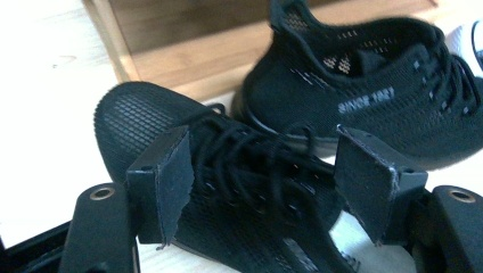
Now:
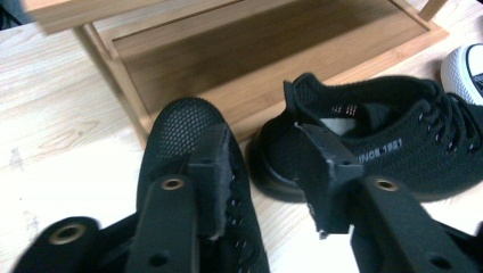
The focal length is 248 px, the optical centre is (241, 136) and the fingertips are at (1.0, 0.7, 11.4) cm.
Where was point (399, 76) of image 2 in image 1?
[399, 18]
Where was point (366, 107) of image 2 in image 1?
[360, 53]
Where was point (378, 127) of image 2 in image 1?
[370, 71]
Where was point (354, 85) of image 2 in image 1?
[350, 27]
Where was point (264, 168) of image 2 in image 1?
[250, 119]
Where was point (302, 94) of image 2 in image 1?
[290, 19]
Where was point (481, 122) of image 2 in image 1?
[480, 89]
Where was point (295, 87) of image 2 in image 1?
[282, 8]
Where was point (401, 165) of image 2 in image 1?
[390, 119]
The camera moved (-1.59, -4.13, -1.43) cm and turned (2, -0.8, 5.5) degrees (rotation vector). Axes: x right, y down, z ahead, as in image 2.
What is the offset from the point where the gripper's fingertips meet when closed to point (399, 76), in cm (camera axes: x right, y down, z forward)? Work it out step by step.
Same point in image 1: (399, 18)
Lens distortion: small
Corrected for the turn = (399, 18) rotated by (-2, 0.8, -5.5) degrees = (390, 13)
Disparity in y = 13 − 76 = -63 px
Pixels from centre = 13 − 136 = -123 px
Depth = (focal length × move down − pixels from centre × move ahead) / disparity = (248 × (-4.13) − (-123) × (-1.43)) / (-63) = (-1024.24 − 175.89) / (-63) = -1200.13 / (-63) = 19.0 cm
Right of the camera = (x − centre x) × depth / focal length = (399 − 241) × 19.0 / 248 = 12.1 cm
Down from the camera = (y − centre y) × depth / focal length = (76 − 136) × 19.0 / 248 = -4.6 cm
Offset = (right, down, depth) − fingertips = (12.1, -4.6, 19.0) − (1.0, 0.7, 11.4) = (11.1, -5.3, 7.6) cm
Would closing now pinch that exact spot? no
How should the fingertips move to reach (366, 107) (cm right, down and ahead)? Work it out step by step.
Same point in image 1: (360, 53)
Lens distortion: small
Corrected for the turn = (360, 53) rotated by (-2, 0.8, -5.5) degrees = (355, 51)
Disparity in y = 51 − 107 = -56 px
Pixels from centre = 51 − 136 = -85 px
Depth = (focal length × move down − pixels from centre × move ahead) / disparity = (248 × (-4.13) − (-85) × (-1.43)) / (-56) = (-1024.24 − 121.55) / (-56) = -1145.79 / (-56) = 20.5 cm
Right of the camera = (x − centre x) × depth / focal length = (366 − 241) × 20.5 / 248 = 10.3 cm
Down from the camera = (y − centre y) × depth / focal length = (107 − 136) × 20.5 / 248 = -2.4 cm
Offset = (right, down, depth) − fingertips = (10.3, -2.4, 20.5) − (1.0, 0.7, 11.4) = (9.3, -3.1, 9.1) cm
Would closing now pinch that exact spot? no
